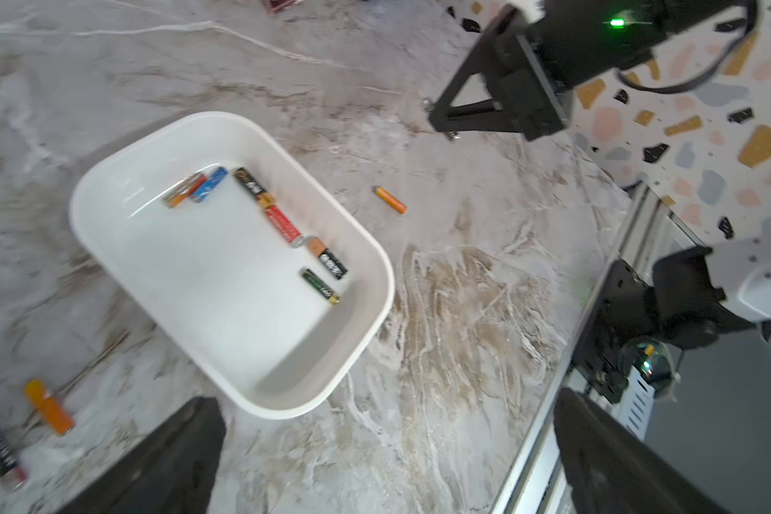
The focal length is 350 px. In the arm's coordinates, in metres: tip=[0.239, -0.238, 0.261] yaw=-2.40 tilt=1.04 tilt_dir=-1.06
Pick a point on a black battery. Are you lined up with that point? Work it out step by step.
Black battery: pixel (2, 457)
Going straight down, the gripper lands at: (280, 428)
Error right in the picture ≈ -0.176 m
Error up in the picture ≈ -0.016 m
Picture right, in the arm's axes = (cos(yaw), sin(yaw)) = (cos(-2.40), sin(-2.40)) = (-0.737, -0.675)
Picture up, in the arm's axes = (-sin(yaw), cos(yaw)) = (0.675, -0.737)
Move = error right × picture right + error up × picture up = -0.176 × (-0.737, -0.675) + (-0.016) × (0.675, -0.737) = (0.119, 0.131) m
New position = tip + move = (0.239, -0.238) + (0.119, 0.131) = (0.358, -0.107) m
Distance to move = √(0.119² + 0.131²) = 0.177 m
Lined up (within 0.02 m)? 0.177 ≥ 0.02, so no
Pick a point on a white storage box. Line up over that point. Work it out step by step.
White storage box: pixel (109, 179)
Going straight down, the gripper lands at: (280, 428)
Error right in the picture ≈ -0.162 m
Error up in the picture ≈ 0.161 m
Picture right, in the arm's axes = (cos(yaw), sin(yaw)) = (cos(-2.40), sin(-2.40)) = (-0.737, -0.675)
Picture up, in the arm's axes = (-sin(yaw), cos(yaw)) = (0.675, -0.737)
Move = error right × picture right + error up × picture up = -0.162 × (-0.737, -0.675) + 0.161 × (0.675, -0.737) = (0.228, -0.009) m
New position = tip + move = (0.239, -0.238) + (0.228, -0.009) = (0.467, -0.247) m
Distance to move = √(0.228² + (-0.009)²) = 0.228 m
Lined up before moving (within 0.02 m)? 0.228 ≥ 0.02, so no
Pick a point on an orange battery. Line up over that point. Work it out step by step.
Orange battery: pixel (389, 200)
Going straight down, the gripper lands at: (280, 428)
Error right in the picture ≈ 0.096 m
Error up in the picture ≈ 0.225 m
Picture right, in the arm's axes = (cos(yaw), sin(yaw)) = (cos(-2.40), sin(-2.40)) = (-0.737, -0.675)
Picture up, in the arm's axes = (-sin(yaw), cos(yaw)) = (0.675, -0.737)
Move = error right × picture right + error up × picture up = 0.096 × (-0.737, -0.675) + 0.225 × (0.675, -0.737) = (0.081, -0.231) m
New position = tip + move = (0.239, -0.238) + (0.081, -0.231) = (0.320, -0.469) m
Distance to move = √(0.081² + (-0.231)²) = 0.245 m
Lined up before moving (within 0.02 m)? 0.245 ≥ 0.02, so no
